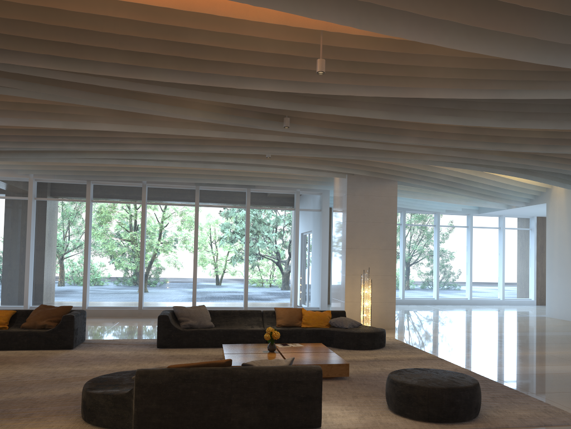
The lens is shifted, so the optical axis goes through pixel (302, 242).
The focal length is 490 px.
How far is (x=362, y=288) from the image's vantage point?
1051 cm

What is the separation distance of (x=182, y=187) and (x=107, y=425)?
9590 millimetres

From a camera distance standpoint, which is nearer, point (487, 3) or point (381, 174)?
point (487, 3)

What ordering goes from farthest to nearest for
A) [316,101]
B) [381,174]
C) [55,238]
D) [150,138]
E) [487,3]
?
[55,238], [381,174], [150,138], [316,101], [487,3]

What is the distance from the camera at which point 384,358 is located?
7.98m

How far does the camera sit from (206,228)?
1355 centimetres

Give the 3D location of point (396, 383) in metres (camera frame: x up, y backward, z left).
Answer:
(-1.44, -5.07, -0.96)

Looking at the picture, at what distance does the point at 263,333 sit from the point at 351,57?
5096mm

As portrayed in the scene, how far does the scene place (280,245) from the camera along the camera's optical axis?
1392 centimetres

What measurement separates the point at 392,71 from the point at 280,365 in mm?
3422

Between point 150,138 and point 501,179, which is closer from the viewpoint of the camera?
point 150,138

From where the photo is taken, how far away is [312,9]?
395 cm

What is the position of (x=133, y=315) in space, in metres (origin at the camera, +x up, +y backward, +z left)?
(-1.90, -12.90, 4.41)

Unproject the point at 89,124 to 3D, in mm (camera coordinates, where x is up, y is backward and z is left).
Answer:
(1810, -7583, 3268)

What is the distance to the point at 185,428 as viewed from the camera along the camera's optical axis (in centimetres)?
430

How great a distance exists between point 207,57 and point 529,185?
1227cm

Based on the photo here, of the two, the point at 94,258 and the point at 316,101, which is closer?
the point at 316,101

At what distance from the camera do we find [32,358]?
24.3 feet

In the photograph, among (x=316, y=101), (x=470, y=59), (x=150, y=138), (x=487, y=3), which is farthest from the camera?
(x=150, y=138)

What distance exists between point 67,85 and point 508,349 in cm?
834

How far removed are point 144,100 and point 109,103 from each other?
0.49 m

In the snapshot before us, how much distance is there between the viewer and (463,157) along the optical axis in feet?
30.9

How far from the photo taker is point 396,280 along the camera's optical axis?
61.1ft
